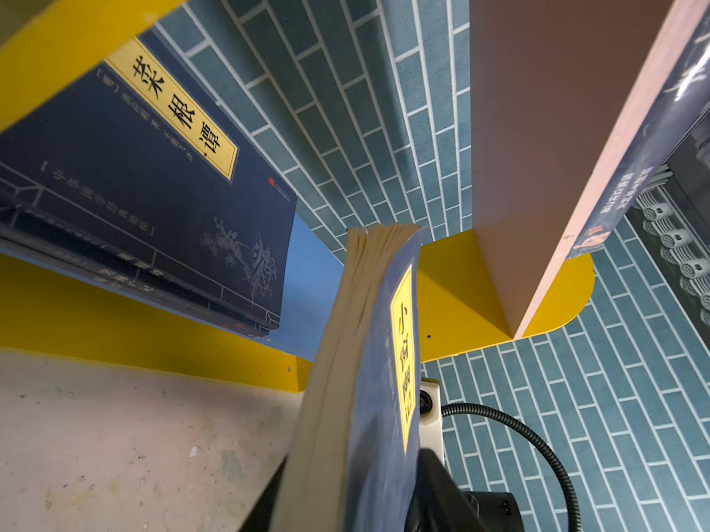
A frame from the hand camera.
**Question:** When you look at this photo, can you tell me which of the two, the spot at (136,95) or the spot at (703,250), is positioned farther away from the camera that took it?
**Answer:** The spot at (703,250).

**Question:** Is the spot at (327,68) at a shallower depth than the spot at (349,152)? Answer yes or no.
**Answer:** Yes.

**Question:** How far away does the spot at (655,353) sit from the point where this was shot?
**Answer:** 66.2 cm.

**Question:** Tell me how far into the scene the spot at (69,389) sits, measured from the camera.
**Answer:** 24.7 cm.

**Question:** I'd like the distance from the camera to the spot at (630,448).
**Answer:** 61.9 cm.

